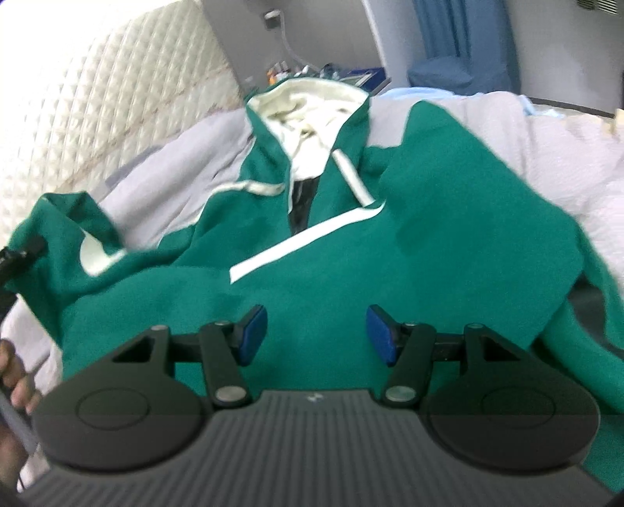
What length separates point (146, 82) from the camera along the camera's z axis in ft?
2.238

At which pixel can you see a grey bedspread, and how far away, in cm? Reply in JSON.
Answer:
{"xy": [187, 156], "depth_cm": 50.3}

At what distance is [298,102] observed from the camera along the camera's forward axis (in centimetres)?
48.8

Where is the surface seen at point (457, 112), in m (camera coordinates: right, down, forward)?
(0.202, -0.187, 0.343)

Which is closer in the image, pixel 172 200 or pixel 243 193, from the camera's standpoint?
pixel 243 193

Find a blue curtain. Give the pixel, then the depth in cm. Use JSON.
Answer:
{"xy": [460, 39], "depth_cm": 126.7}

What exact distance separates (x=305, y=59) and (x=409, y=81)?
52.0 centimetres

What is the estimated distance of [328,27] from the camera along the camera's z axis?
0.992 meters

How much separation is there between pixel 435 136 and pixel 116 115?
0.859 meters

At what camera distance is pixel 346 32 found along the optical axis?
38.37 inches

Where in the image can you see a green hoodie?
(429, 234)

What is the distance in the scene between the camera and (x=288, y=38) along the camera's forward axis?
110.5 centimetres

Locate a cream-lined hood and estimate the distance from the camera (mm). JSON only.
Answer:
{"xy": [308, 101], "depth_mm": 477}

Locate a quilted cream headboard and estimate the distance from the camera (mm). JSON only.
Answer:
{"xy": [98, 98], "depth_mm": 576}

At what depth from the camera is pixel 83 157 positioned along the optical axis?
0.595m

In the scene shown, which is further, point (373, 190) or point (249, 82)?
point (249, 82)

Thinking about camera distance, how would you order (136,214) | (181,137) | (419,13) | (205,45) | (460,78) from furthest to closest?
(419,13)
(460,78)
(205,45)
(181,137)
(136,214)

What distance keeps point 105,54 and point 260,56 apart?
2.237ft

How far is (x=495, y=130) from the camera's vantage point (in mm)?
282

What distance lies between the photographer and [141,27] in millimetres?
601

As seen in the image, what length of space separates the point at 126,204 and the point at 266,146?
27.8 cm

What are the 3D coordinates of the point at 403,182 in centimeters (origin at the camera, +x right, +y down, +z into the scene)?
(7.8, -5.5, 24.3)
